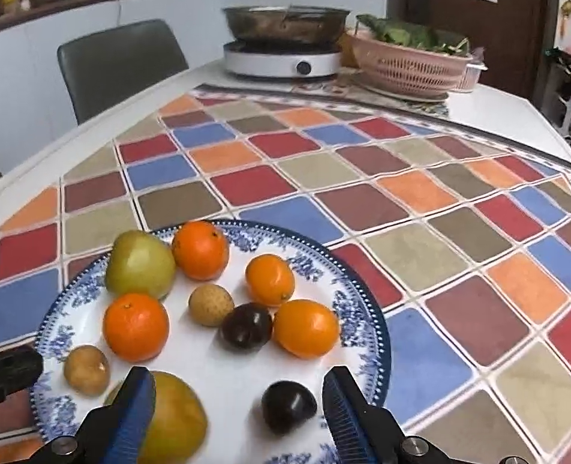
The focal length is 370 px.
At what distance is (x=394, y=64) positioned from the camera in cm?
56.4

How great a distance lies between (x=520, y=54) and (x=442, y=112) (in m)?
1.795

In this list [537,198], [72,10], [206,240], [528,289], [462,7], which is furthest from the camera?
[462,7]

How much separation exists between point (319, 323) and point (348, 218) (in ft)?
0.476

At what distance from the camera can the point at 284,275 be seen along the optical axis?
8.84 inches

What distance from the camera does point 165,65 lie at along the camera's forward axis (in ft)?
2.815

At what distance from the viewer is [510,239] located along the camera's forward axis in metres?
0.313

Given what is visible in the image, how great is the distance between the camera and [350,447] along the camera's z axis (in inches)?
3.36

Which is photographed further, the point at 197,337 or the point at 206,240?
the point at 206,240

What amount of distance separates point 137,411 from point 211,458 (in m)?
0.086

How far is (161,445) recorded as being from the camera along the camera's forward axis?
0.130 meters

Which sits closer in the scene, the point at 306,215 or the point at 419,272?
the point at 419,272

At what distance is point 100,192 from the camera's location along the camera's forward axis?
13.85 inches

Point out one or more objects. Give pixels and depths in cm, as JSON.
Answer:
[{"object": "large yellow-green pear", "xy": [176, 423], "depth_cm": 13.7}, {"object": "small brown fruit", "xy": [87, 370], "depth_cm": 16.6}]

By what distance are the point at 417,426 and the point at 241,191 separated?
0.839 ft

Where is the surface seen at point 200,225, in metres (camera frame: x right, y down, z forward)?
(-0.056, -0.005, 0.243)

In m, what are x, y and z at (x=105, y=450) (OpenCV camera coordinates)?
(-0.039, 0.048, 0.065)

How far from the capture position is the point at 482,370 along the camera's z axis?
20.0 cm
